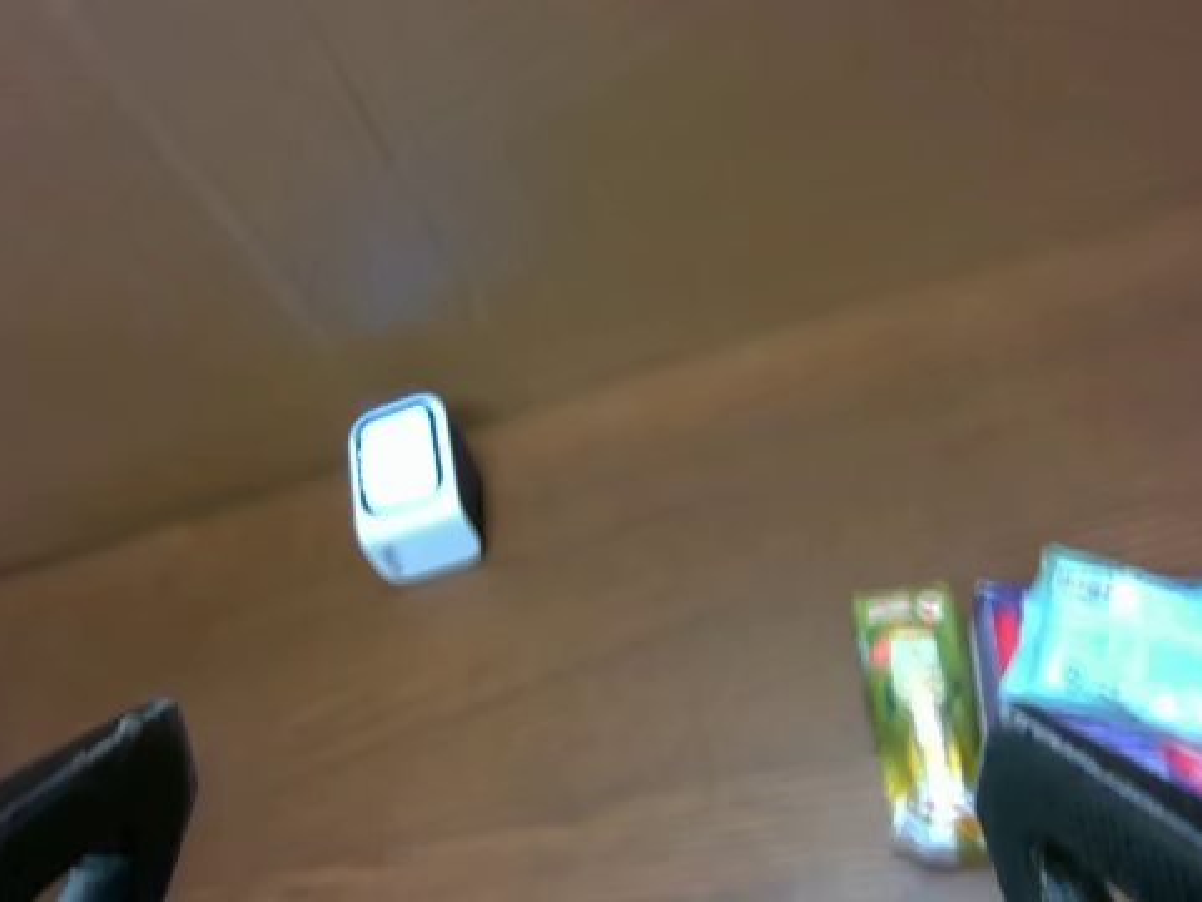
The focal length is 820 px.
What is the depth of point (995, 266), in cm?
66.1
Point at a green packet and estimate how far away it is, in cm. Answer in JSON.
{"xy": [907, 625], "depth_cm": 44.7}
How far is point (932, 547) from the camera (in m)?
0.521
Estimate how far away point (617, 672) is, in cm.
54.4
